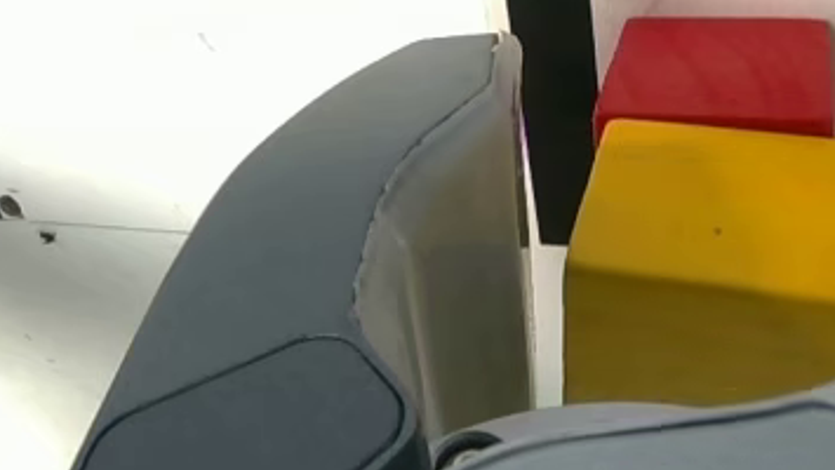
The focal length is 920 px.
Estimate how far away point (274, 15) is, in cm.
21.2
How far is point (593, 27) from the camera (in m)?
0.19
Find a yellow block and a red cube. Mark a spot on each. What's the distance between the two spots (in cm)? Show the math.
Yellow block: pixel (758, 297), depth ~ 11.7 cm
Red cube: pixel (753, 74), depth ~ 16.5 cm
Gap across the image ~ 3.4 cm
Depth gap = 16.5 - 11.7 = 4.8 cm
Total distance = sqrt(gap across the image**2 + depth gap**2) = sqrt(3.4**2 + 4.8**2) = 5.9 cm
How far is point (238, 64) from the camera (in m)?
0.22
